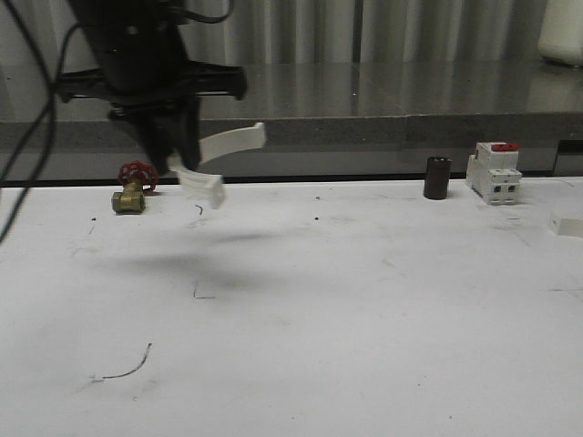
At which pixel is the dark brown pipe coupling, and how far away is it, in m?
(438, 168), 0.574 m
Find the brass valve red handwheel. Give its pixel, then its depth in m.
(138, 178), 0.598 m
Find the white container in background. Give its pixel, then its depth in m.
(560, 35), 1.016 m
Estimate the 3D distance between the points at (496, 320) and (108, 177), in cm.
55.2
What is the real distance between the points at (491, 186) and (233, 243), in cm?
32.9
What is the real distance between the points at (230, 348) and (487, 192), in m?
0.397
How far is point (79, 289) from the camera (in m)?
0.420
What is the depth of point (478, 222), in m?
0.536
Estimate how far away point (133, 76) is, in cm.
32.8
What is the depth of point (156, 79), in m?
0.335
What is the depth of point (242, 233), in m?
0.518
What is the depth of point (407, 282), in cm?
42.0
